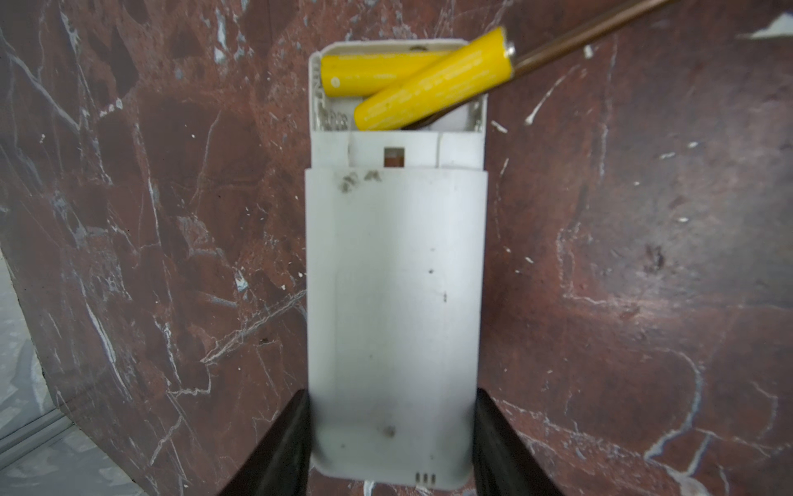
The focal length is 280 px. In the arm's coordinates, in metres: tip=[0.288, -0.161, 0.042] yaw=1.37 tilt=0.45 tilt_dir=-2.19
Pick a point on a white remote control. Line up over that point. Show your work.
White remote control: pixel (395, 280)
Going straight down, the gripper lands at: (392, 408)
Gap right in the picture ≈ 0.003 m
Gap up in the picture ≈ 0.046 m
Picture right, in the arm's axes = (cos(yaw), sin(yaw)) = (cos(1.37), sin(1.37)) = (0.199, 0.980)
Picture up, in the arm's axes = (-sin(yaw), cos(yaw)) = (-0.980, 0.199)
Move = gap right × picture right + gap up × picture up = 0.003 × (0.199, 0.980) + 0.046 × (-0.980, 0.199) = (-0.044, 0.012) m
Target = tip + move = (0.288, -0.161) + (-0.044, 0.012) = (0.244, -0.149) m
Distance to move = √((-0.044)² + 0.012²) = 0.046 m
Lined up already (within 0.02 m)? 0.046 ≥ 0.02, so no
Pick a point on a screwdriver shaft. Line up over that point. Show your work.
Screwdriver shaft: pixel (591, 29)
Going straight down, the gripper lands at: (392, 408)
Gap right in the picture ≈ 0.043 m
Gap up in the picture ≈ 0.103 m
Picture right, in the arm's axes = (cos(yaw), sin(yaw)) = (cos(1.37), sin(1.37)) = (0.199, 0.980)
Picture up, in the arm's axes = (-sin(yaw), cos(yaw)) = (-0.980, 0.199)
Move = gap right × picture right + gap up × picture up = 0.043 × (0.199, 0.980) + 0.103 × (-0.980, 0.199) = (-0.092, 0.063) m
Target = tip + move = (0.288, -0.161) + (-0.092, 0.063) = (0.196, -0.098) m
Distance to move = √((-0.092)² + 0.063²) = 0.112 m
Lined up already (within 0.02 m)? 0.112 ≥ 0.02, so no
